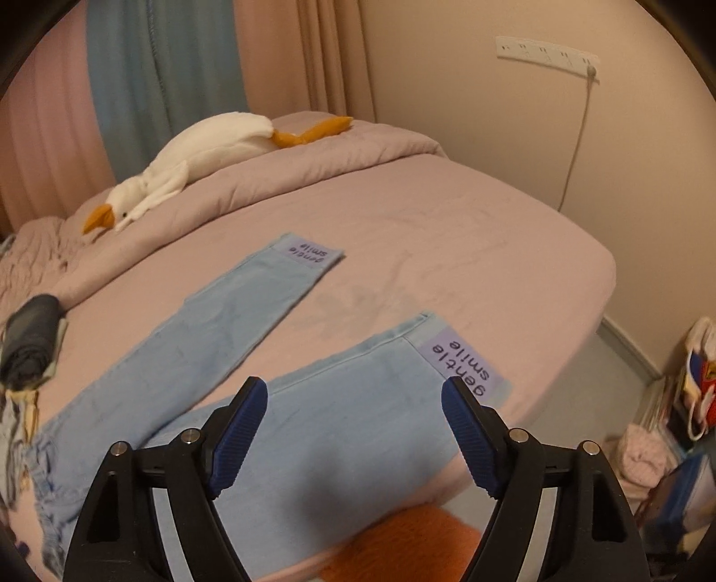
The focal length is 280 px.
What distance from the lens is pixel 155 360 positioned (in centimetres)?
31.3

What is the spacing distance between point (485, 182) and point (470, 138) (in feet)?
1.937

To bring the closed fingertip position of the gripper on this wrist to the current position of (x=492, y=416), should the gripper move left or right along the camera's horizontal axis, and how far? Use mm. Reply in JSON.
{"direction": "right", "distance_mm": 46}

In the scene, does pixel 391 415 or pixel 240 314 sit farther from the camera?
pixel 240 314

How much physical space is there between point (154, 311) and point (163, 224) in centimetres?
26.2

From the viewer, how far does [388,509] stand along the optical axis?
7.38 inches

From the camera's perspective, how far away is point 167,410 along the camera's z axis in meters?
0.253

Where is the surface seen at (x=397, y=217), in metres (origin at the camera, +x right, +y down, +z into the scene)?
(0.079, -0.166, 0.494)

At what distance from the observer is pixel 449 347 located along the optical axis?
293 millimetres

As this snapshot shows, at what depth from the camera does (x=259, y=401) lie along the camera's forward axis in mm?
105

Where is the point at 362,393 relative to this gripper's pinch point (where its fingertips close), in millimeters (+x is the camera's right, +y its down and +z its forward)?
(6, 50, 138)

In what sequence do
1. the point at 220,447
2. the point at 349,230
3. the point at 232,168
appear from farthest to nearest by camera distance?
the point at 232,168, the point at 349,230, the point at 220,447

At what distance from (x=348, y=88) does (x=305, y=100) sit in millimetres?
278

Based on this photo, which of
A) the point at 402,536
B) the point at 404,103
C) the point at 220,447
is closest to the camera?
the point at 220,447

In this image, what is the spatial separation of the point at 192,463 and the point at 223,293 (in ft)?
1.226

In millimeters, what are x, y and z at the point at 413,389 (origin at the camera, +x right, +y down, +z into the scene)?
(59, 83, 265)

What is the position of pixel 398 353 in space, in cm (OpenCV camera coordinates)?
(4.7, 5.0, 29.4)

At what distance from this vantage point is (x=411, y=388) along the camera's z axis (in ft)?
0.871

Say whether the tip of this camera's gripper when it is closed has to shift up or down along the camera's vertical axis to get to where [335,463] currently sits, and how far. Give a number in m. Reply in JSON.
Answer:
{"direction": "down", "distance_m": 0.104}

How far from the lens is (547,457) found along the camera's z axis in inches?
2.39

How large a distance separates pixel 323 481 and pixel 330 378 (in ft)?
0.356

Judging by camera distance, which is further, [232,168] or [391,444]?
[232,168]

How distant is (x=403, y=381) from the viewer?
0.272 m

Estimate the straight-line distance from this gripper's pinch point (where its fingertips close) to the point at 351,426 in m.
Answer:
0.138

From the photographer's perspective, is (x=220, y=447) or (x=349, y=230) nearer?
(x=220, y=447)

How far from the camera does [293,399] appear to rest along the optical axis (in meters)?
0.268

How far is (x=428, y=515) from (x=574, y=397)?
0.853 meters
